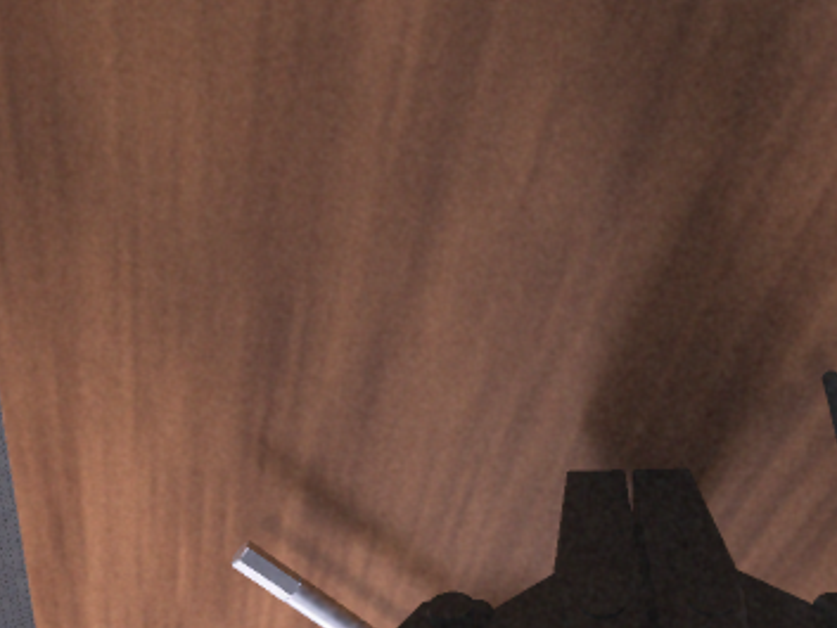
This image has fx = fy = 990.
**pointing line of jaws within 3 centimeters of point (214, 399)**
No.

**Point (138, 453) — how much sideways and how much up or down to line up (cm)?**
Left 7.4 centimeters, up 0.1 centimeters.

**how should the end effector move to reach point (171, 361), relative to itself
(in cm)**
Left 6.3 centimeters, up 2.0 centimeters, forward 1.2 centimeters.

